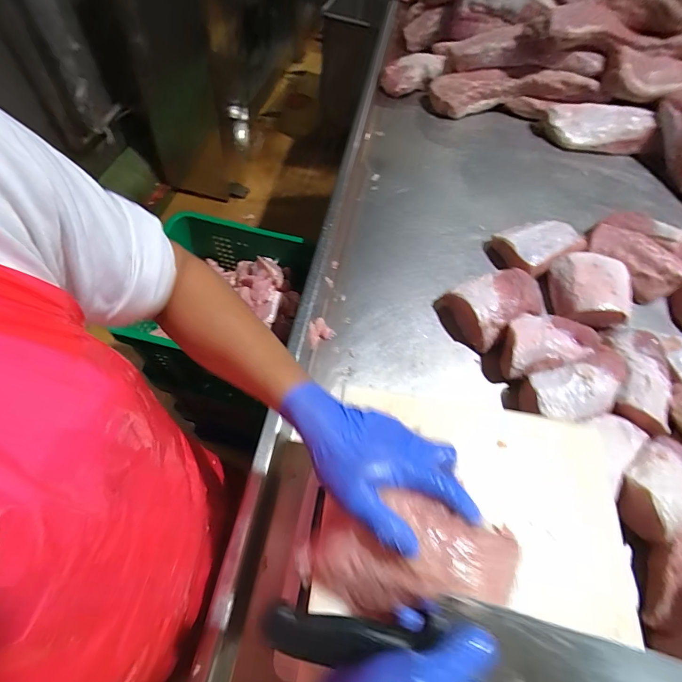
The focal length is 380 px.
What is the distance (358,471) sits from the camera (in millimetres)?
313

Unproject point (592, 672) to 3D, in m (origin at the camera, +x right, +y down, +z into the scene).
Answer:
(0.171, 0.226, 0.257)

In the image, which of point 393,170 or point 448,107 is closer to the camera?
point 393,170

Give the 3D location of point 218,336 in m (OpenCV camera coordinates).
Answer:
(-0.119, -0.005, 0.364)

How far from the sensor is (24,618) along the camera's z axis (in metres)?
0.17

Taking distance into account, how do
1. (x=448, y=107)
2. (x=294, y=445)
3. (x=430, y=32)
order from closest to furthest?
(x=294, y=445)
(x=448, y=107)
(x=430, y=32)

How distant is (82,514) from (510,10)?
144.1 centimetres

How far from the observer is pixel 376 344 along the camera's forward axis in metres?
0.68

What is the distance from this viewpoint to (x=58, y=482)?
18.9cm

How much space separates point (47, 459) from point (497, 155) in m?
1.10

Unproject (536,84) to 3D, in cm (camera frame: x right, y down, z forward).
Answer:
(51.1, -67.2, 98.5)

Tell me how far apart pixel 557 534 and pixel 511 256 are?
0.52 meters

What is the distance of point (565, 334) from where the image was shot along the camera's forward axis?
0.62 meters

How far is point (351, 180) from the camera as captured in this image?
873 mm

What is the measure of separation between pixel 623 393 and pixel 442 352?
10.70 inches

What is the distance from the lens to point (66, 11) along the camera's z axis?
1375mm

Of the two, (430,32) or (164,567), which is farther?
(430,32)

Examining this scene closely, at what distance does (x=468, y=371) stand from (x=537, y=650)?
1.408ft

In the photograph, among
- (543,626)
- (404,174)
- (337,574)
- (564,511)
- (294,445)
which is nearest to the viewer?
(543,626)

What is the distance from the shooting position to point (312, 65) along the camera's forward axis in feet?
7.69

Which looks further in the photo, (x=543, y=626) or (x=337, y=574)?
(x=337, y=574)

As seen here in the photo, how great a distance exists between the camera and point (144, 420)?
0.28 metres

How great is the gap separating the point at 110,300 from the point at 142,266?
0.04 m
